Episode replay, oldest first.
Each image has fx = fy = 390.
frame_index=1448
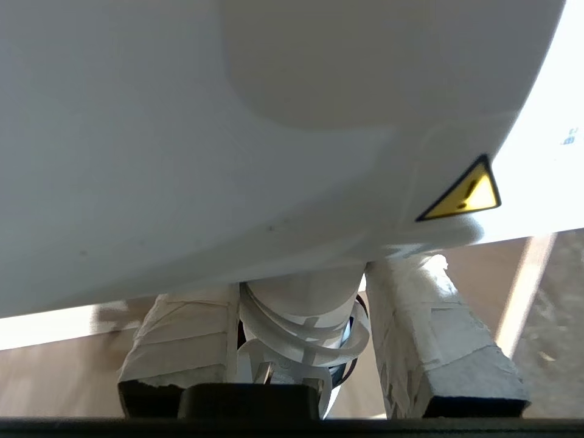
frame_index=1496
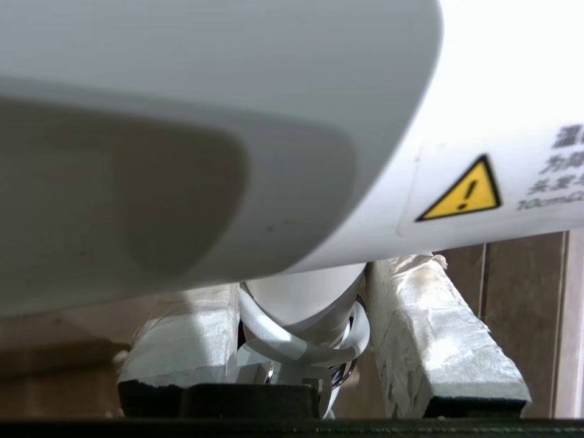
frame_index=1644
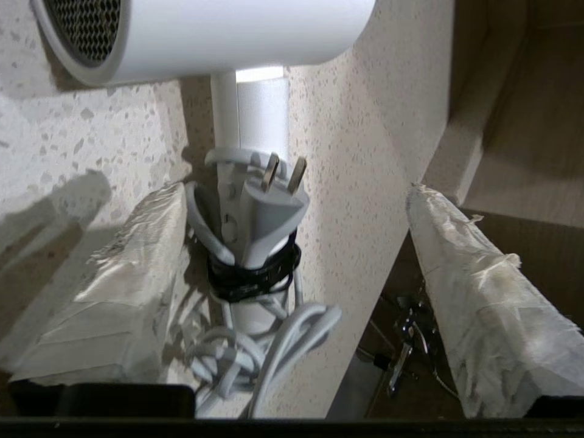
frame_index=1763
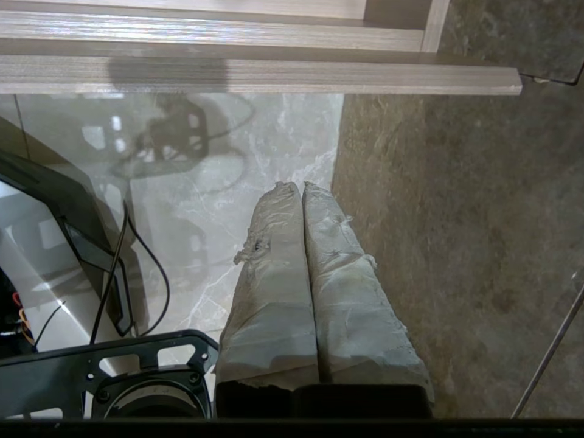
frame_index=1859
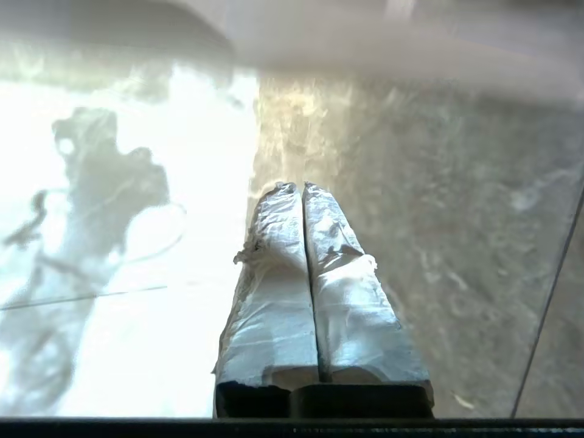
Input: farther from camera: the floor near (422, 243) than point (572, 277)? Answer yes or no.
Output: Yes
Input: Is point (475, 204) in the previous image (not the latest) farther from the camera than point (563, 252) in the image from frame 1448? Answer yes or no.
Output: Yes
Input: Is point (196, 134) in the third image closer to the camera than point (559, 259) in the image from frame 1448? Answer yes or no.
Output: Yes
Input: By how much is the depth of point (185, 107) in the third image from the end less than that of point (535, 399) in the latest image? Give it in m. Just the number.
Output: 0.064
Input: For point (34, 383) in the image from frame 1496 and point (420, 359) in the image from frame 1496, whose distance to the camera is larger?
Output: point (34, 383) in the image from frame 1496
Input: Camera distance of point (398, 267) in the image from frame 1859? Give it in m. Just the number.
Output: 0.339
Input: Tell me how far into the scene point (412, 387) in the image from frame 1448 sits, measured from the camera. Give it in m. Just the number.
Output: 0.085
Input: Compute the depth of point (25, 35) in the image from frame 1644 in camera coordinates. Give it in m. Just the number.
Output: 0.126
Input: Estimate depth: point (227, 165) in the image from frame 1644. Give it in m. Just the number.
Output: 0.178
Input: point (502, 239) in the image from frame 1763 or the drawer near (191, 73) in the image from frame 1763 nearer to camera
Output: drawer near (191, 73) in the image from frame 1763
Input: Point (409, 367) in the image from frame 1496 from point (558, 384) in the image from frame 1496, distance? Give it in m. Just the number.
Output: 0.287
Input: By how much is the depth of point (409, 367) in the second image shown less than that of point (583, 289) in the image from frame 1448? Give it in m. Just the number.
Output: 0.205
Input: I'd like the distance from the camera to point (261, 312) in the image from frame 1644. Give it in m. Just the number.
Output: 0.202
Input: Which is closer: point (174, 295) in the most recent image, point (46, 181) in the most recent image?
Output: point (46, 181) in the most recent image
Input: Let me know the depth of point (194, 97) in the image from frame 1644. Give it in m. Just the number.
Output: 0.191
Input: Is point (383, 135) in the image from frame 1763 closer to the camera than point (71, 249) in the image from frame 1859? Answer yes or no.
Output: No
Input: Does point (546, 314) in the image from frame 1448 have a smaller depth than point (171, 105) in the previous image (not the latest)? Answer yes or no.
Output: Yes
